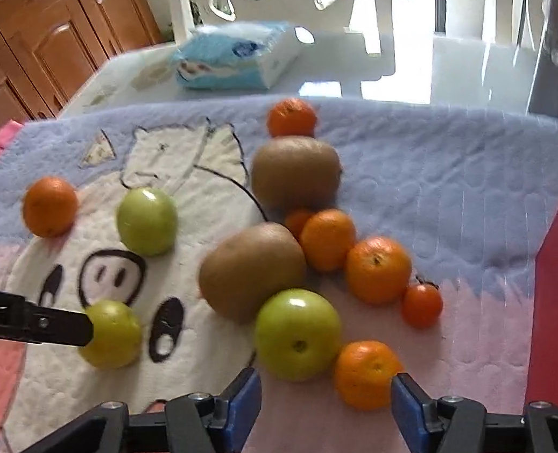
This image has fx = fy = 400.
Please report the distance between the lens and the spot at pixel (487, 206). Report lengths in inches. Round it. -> about 10 inches
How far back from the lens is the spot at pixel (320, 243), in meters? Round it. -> about 0.24 meters
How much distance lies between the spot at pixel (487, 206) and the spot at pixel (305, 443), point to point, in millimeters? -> about 200 millimeters
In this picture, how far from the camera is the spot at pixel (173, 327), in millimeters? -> about 261 millimeters
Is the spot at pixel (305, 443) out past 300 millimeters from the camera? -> no
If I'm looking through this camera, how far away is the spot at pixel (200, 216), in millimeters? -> about 316 millimeters
